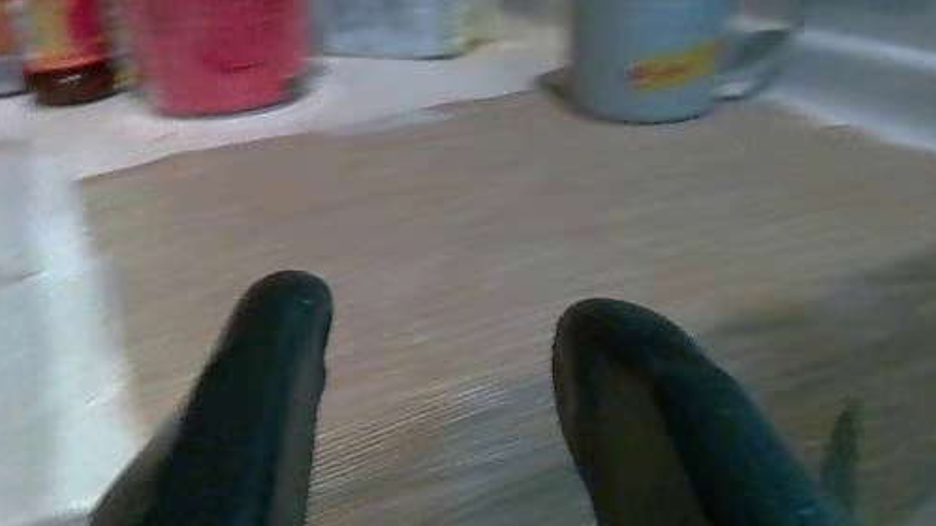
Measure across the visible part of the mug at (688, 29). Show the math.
Physical size ≈ 12.0 cm
Endpoints: (572, 29), (797, 29)
Apparent size = 797 − 572 = 225 px
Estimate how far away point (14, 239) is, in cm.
31.0
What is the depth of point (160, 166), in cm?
37.6
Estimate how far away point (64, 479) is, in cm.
18.3
